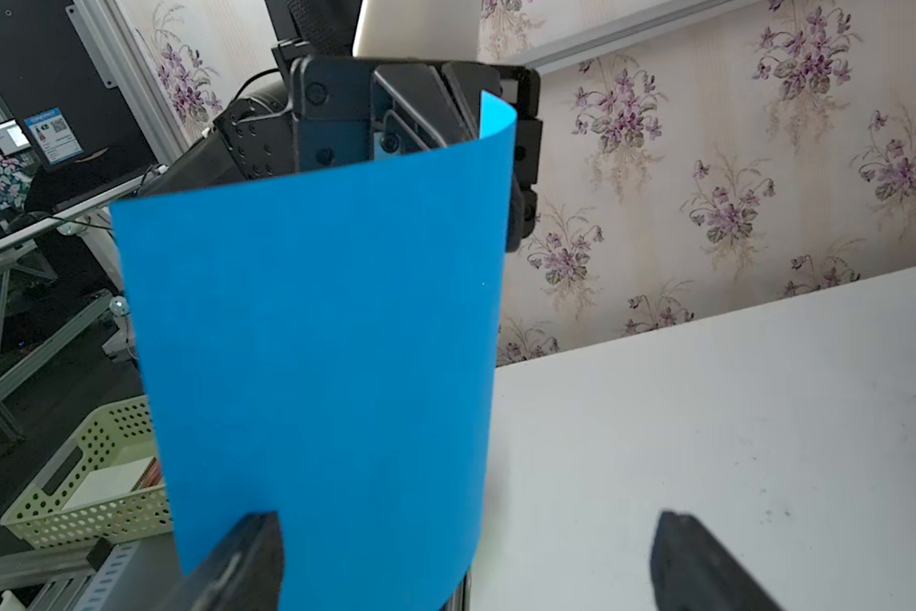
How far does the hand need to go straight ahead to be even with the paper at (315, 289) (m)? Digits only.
0.012
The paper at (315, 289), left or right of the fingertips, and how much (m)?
left by 0.024
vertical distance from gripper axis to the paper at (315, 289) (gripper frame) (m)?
up by 0.041
